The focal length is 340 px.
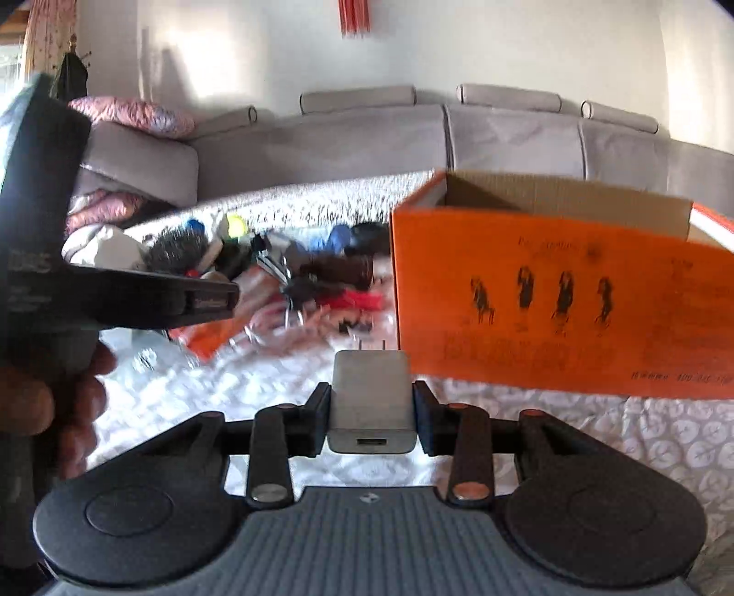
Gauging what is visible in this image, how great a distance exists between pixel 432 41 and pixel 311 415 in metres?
1.545

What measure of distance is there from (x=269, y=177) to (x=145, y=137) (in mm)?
569

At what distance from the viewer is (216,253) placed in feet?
0.961

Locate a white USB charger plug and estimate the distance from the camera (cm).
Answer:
(370, 394), 11.5 cm

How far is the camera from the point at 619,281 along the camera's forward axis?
0.129 metres

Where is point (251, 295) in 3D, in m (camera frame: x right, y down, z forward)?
(-0.095, -0.014, 0.253)

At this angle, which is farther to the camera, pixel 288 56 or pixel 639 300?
pixel 288 56

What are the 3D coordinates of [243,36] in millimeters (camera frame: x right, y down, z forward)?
(-581, -1231, 1062)

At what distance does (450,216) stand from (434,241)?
0.57 inches

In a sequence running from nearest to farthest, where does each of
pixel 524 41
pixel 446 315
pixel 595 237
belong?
1. pixel 595 237
2. pixel 446 315
3. pixel 524 41

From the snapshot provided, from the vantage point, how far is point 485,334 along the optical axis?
16.7 cm

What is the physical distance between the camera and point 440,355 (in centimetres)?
18.2

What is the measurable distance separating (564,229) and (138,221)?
1.380 metres

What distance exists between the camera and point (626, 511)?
0.134ft

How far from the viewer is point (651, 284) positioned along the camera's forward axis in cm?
12.2

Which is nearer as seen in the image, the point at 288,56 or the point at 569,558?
the point at 569,558

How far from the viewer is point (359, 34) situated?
1.074 metres

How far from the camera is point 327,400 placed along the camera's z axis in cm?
11.5

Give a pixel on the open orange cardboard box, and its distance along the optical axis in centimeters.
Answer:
[565, 311], 14.6 centimeters
